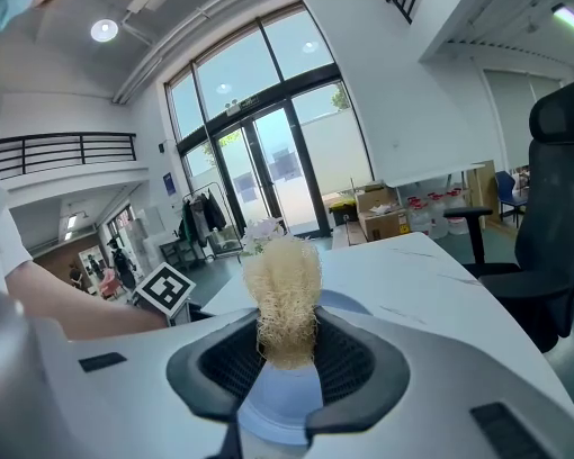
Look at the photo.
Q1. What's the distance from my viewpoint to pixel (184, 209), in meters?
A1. 2.969m

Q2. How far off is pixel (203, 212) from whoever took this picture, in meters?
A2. 2.913m

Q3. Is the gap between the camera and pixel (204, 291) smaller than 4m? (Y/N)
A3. Y

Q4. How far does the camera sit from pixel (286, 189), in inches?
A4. 112.5in

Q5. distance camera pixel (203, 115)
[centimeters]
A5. 278.3cm

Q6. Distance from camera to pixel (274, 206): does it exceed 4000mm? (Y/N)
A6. N

